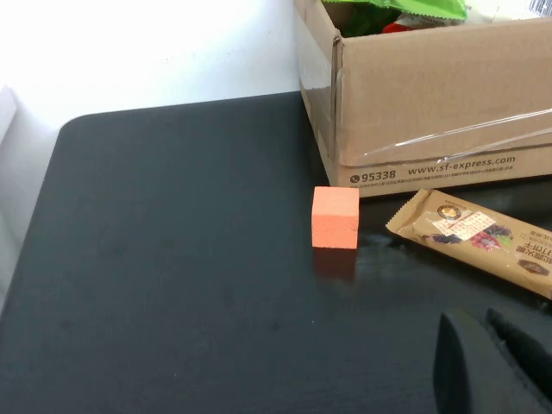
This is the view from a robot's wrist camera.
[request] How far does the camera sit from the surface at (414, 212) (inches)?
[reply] Approx. 16.4 in
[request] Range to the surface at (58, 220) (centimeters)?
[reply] Approx. 45.5 cm
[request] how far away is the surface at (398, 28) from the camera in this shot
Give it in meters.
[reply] Approx. 0.463 m
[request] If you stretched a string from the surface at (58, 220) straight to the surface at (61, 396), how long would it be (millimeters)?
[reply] Approx. 175 mm
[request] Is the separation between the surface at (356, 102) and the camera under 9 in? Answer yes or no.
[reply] No
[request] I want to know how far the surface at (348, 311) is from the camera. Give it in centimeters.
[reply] Approx. 36.4 cm
